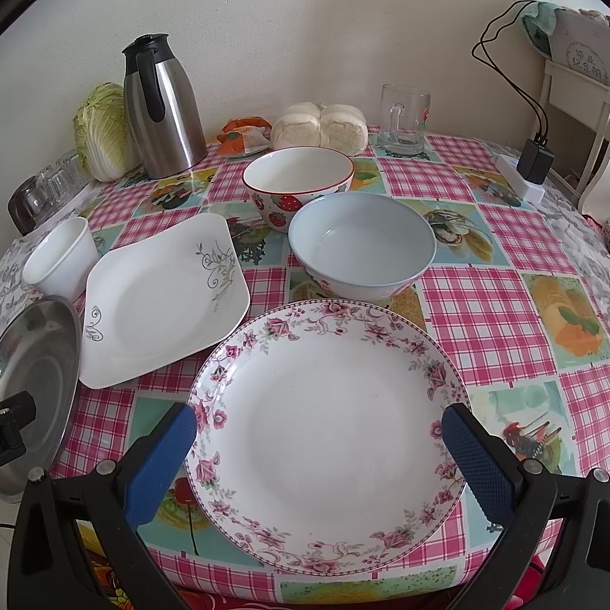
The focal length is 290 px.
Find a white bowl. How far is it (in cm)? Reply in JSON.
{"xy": [364, 246], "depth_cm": 24.5}
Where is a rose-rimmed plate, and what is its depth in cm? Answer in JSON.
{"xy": [320, 462], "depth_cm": 16.8}
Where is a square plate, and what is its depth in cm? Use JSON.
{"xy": [166, 295], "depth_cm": 24.8}
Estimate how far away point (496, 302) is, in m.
0.24
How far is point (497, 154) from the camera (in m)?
0.43
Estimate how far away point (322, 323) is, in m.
0.21
